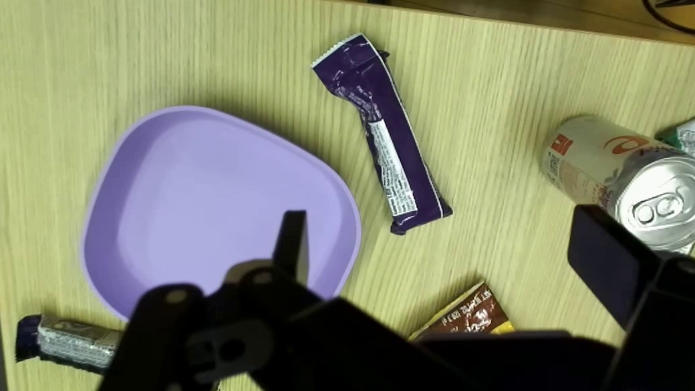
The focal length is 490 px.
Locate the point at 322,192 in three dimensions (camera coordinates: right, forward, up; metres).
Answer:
(-0.018, 0.361, 0.003)

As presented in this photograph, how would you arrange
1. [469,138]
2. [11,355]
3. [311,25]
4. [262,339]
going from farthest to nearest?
1. [11,355]
2. [469,138]
3. [311,25]
4. [262,339]

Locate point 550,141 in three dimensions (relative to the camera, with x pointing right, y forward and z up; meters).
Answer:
(0.141, 0.337, 0.038)

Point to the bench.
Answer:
(490,84)

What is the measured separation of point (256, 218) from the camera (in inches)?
14.61

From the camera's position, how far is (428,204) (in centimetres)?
34.5

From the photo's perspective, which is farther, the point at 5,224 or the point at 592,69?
the point at 5,224

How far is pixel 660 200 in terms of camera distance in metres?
0.253

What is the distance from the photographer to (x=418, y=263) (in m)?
0.385

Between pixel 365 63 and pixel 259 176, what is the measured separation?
0.115 meters

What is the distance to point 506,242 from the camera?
0.377m

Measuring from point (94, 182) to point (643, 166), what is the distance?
0.360 meters

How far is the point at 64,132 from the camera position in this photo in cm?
35.3

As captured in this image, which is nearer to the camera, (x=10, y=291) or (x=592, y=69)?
(x=592, y=69)

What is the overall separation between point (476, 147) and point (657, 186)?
0.408ft

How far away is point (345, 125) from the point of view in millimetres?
348

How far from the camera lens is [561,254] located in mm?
380

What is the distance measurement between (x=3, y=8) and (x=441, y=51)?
0.297 m
